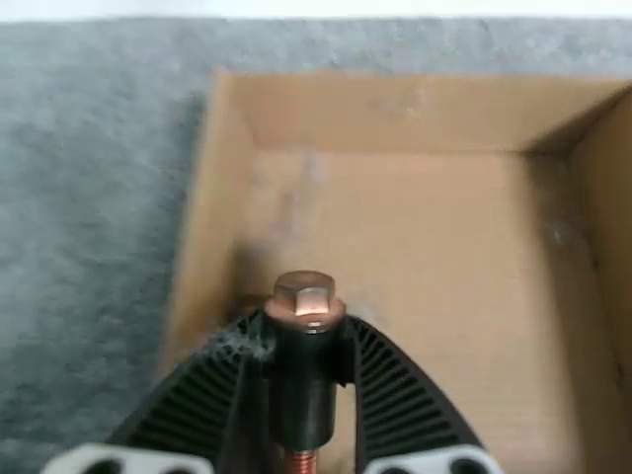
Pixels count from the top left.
How far away does the open cardboard box located at (415, 248) sit from the point where this was shot?
A. 36.7 cm
B. 19.5 cm
C. 69.1 cm
B
please estimate depth for the black sleeve located at (301, 386)
A. 11.1 cm
B. 6.0 cm
A
What's the z-distance of the spot at (270, 237) from the camera?
A. 11.1 cm
B. 19.4 cm
B
